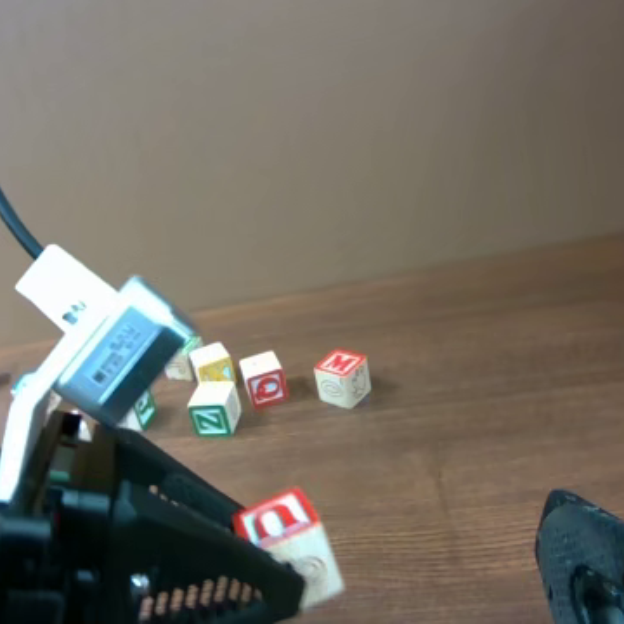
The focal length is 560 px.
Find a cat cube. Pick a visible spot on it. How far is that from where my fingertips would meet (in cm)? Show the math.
Where the fingertips would meet: pixel (265, 517), depth ≈ 9.5 cm
Cat cube: pixel (344, 382), depth ≈ 41.9 cm
Forward = object depth − fingertip depth = 41.9 − 9.5 = 32.4 cm
Right of the fingertips ≈ 5.8 cm
Down from the fingertips ≈ 1.8 cm
Total distance = √(forward² + right² + down²) = √(32.4² + 5.8² + 1.8²) = 33.0 cm
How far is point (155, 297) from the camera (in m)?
0.172
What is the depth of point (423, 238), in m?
0.612
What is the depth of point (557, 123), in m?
0.558
